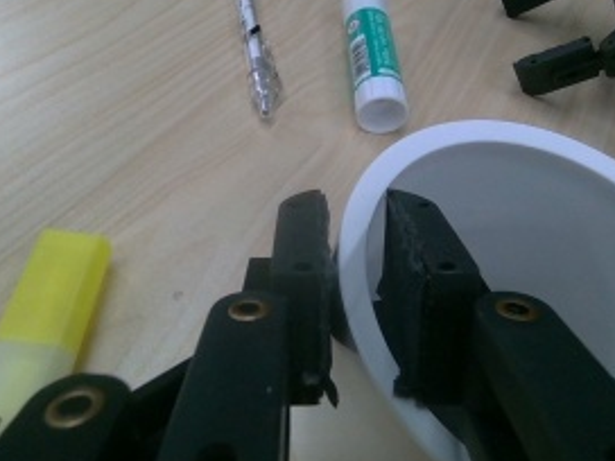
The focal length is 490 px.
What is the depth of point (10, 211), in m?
0.19
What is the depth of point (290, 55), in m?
0.27
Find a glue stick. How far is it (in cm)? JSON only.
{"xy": [378, 93], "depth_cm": 23.2}
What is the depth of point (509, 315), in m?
0.07
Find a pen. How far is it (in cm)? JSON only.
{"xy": [263, 73], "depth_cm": 24.7}
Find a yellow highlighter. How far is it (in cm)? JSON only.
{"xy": [39, 333], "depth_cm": 14.9}
